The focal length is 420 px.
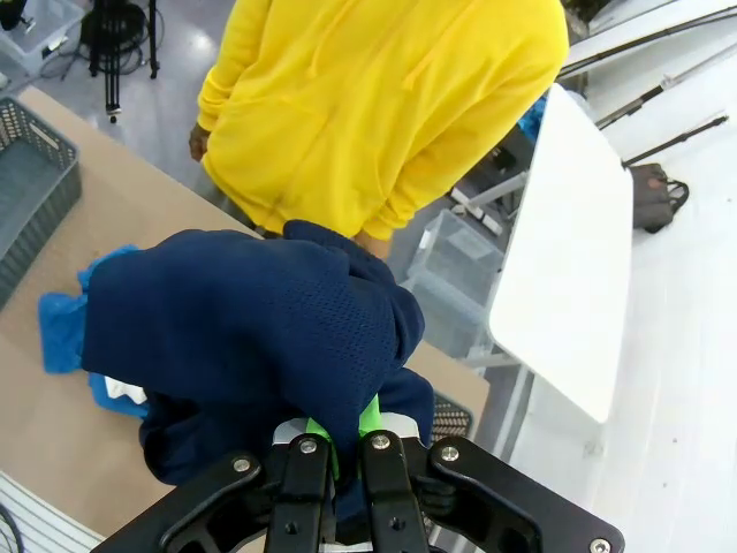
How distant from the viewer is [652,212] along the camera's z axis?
1.86m

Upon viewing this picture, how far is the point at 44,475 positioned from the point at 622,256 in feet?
5.81

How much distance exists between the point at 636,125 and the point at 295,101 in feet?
9.59

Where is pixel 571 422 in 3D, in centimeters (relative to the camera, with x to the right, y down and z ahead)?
(95.9, 63.1, 174.8)

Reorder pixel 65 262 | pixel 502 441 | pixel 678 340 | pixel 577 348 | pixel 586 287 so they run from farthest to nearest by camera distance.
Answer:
pixel 502 441 > pixel 678 340 > pixel 586 287 > pixel 577 348 > pixel 65 262

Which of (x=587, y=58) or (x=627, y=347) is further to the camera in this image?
(x=587, y=58)

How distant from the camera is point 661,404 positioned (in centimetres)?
137.5

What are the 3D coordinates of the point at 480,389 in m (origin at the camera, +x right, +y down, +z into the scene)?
(0.252, 0.227, 0.897)

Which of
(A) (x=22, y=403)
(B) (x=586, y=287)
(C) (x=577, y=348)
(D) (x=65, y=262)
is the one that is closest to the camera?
(A) (x=22, y=403)

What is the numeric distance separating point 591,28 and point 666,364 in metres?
4.56

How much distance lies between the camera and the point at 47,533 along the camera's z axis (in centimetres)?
53.0

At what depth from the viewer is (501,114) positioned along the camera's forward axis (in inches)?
25.22

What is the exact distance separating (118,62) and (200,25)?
69.2 cm

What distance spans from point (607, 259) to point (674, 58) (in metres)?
2.77

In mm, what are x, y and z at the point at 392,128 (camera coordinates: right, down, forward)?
(39, -253, 634)

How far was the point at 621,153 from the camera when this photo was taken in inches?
97.51

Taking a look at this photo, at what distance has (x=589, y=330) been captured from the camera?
115.7 cm

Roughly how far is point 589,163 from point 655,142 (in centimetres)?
142.5

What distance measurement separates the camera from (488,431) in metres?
1.98

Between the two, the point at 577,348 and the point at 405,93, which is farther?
the point at 577,348

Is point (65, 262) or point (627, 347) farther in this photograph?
point (627, 347)

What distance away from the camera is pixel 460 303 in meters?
1.94

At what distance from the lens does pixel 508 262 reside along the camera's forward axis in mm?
1040
